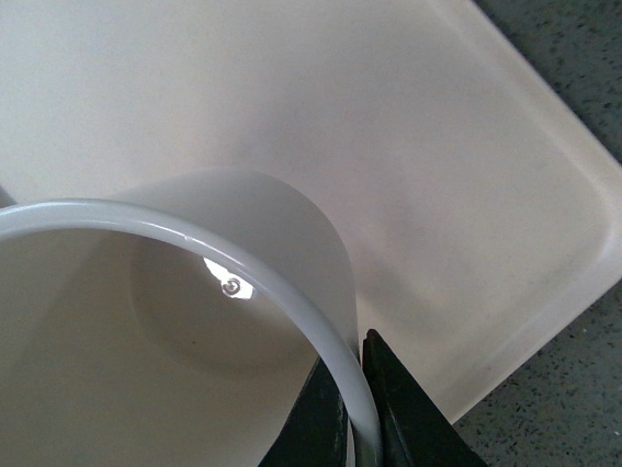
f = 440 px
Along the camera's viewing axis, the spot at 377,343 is 9.1 centimetres out.
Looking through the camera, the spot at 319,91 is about 19.5 centimetres away.
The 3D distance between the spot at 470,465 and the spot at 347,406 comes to 2.1 centimetres.
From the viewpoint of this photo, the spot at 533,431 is 20.1 centimetres away.
